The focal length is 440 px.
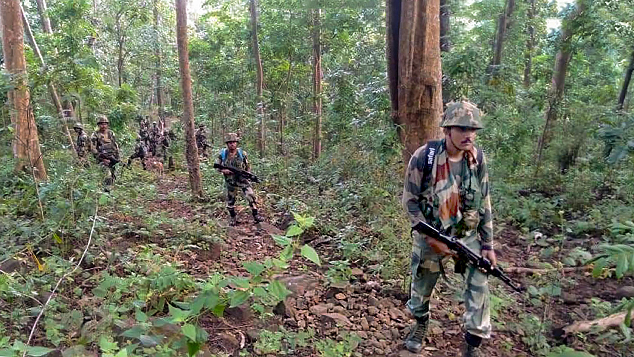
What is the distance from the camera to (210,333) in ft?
11.6

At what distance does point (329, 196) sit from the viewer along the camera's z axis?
8234mm

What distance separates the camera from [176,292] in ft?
13.0

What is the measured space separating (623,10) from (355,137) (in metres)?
6.19

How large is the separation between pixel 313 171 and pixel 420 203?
7880mm

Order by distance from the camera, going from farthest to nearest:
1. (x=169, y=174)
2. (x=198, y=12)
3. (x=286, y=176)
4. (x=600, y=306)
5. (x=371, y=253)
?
(x=198, y=12) → (x=169, y=174) → (x=286, y=176) → (x=371, y=253) → (x=600, y=306)

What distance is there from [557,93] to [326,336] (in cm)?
919

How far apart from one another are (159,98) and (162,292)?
19623mm

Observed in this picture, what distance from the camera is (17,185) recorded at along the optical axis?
752 centimetres

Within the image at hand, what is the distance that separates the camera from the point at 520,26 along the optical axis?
487 inches

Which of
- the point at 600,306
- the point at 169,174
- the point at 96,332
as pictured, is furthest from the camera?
the point at 169,174

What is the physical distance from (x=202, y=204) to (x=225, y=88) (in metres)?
10.2

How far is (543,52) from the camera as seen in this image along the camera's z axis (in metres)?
17.4

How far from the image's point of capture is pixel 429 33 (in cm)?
533

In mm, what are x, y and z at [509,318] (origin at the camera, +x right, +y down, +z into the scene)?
(1732, 1264, 3930)

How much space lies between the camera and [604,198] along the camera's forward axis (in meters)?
7.80

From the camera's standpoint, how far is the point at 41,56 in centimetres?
1055

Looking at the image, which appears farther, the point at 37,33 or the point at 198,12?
the point at 198,12

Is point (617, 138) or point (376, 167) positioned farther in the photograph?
point (376, 167)

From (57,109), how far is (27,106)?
432cm

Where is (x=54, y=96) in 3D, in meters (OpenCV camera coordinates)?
(-6.27, -1.96, 10.41)

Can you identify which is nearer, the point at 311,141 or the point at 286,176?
the point at 286,176

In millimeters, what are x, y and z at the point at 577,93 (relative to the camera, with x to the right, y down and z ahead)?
(8762, -2847, 14664)
